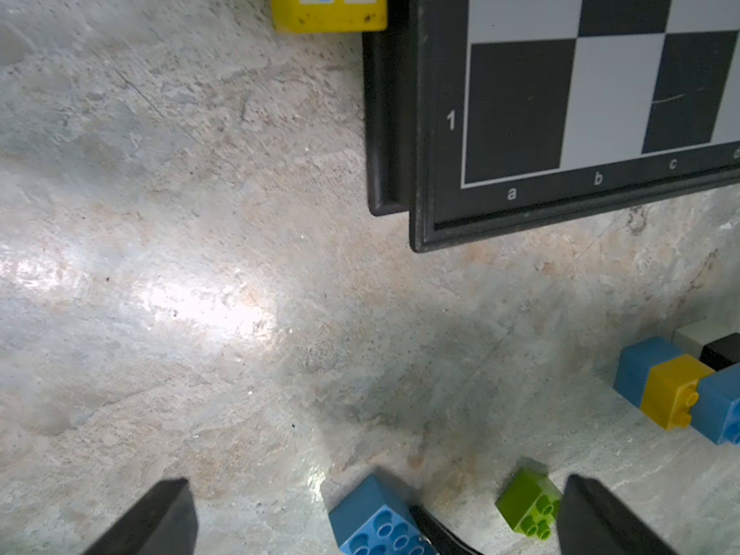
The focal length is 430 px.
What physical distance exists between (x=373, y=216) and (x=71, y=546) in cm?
18.1

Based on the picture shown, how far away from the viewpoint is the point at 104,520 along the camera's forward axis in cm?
19.1

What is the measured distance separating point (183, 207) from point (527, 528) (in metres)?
0.27

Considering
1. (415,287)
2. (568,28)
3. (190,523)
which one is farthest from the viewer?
(415,287)

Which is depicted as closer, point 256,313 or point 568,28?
point 568,28

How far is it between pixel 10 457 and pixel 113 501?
0.04m

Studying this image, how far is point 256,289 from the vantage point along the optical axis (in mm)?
174

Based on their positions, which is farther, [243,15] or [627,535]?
[243,15]

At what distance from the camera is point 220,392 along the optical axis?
7.34 inches

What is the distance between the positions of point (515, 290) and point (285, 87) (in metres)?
0.15

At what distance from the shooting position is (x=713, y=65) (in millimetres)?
160

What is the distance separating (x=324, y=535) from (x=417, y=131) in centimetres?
21.3

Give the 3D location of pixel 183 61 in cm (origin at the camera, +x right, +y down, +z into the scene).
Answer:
(-5.9, -6.4, 13.4)

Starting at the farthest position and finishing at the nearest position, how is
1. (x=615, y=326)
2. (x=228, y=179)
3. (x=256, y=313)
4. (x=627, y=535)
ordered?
(x=615, y=326)
(x=256, y=313)
(x=228, y=179)
(x=627, y=535)

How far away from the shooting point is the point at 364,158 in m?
0.17

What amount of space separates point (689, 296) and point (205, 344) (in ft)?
0.98

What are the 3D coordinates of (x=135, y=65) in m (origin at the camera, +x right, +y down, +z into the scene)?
(-0.071, -0.061, 0.130)

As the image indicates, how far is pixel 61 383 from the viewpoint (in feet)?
0.53

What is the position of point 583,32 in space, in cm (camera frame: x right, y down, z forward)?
(6.9, -7.4, 13.5)

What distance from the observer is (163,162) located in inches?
5.65

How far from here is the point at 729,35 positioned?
0.16 metres

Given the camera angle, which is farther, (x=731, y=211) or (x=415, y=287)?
(x=731, y=211)

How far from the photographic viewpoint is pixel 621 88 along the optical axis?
0.15 m
